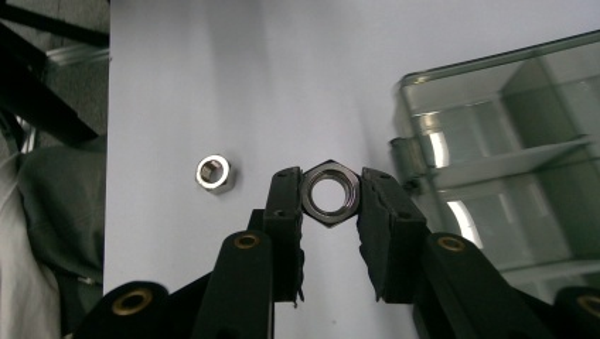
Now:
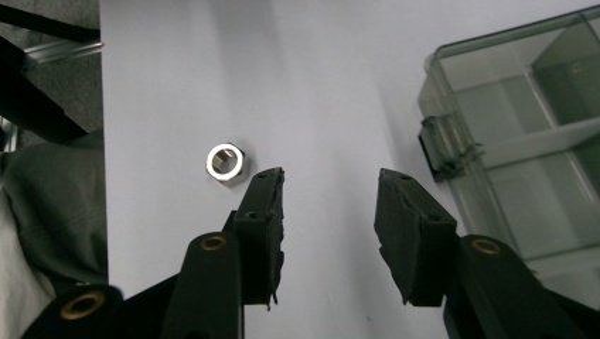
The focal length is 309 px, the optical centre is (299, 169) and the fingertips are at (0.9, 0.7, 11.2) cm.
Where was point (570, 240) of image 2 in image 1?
[526, 256]
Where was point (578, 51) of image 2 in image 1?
[534, 82]
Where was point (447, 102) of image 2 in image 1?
[414, 125]
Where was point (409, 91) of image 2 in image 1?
[386, 111]
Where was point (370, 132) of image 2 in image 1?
[347, 148]
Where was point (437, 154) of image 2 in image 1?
[402, 173]
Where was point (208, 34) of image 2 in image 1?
[204, 53]
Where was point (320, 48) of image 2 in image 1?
[306, 69]
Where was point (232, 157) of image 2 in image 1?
[219, 168]
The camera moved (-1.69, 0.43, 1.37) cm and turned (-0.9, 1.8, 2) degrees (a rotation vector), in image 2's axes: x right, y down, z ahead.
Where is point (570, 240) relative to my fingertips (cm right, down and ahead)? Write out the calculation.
Same point in image 1: (526, 256)
Lens distortion: small
Corrected for the turn = (526, 256) rotated by (0.9, -1.8, -2) degrees = (513, 241)
Disparity in x = 513 − 570 = -57 px
Pixels from centre = 513 − 299 = 214 px
Depth = (focal length × move right − pixels from centre × move ahead) / disparity = (309 × (-1.69) − 214 × 1.37) / (-57) = (-522.21 − 293.18) / (-57) = -815.39 / (-57) = 14.3 cm
Right of the camera ≈ 12.7 cm
Down from the camera ≈ 3.4 cm
From the fingertips = (right, down, depth) − fingertips = (12.7, 3.4, 14.3) − (0.9, 0.7, 11.2) = (11.8, 2.7, 3.1) cm
Between the fingers? no
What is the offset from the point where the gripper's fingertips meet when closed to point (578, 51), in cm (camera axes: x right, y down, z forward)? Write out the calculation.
Same point in image 1: (534, 82)
Lens distortion: small
Corrected for the turn = (534, 82) rotated by (0.9, -1.8, -2) degrees = (517, 71)
Disparity in x = 517 − 578 = -61 px
Pixels from centre = 517 − 299 = 218 px
Depth = (focal length × move right − pixels from centre × move ahead) / disparity = (309 × (-1.69) − 218 × 1.37) / (-61) = (-522.21 − 298.66) / (-61) = -820.87 / (-61) = 13.5 cm
Right of the camera = (x − centre x) × depth / focal length = (578 − 299) × 13.5 / 309 = 12.2 cm
Down from the camera = (y − centre y) × depth / focal length = (51 − 169) × 13.5 / 309 = -5.2 cm
From the fingertips = (right, down, depth) − fingertips = (12.2, -5.2, 13.5) − (0.9, 0.7, 11.2) = (11.3, -5.9, 2.3) cm
Between the fingers? no
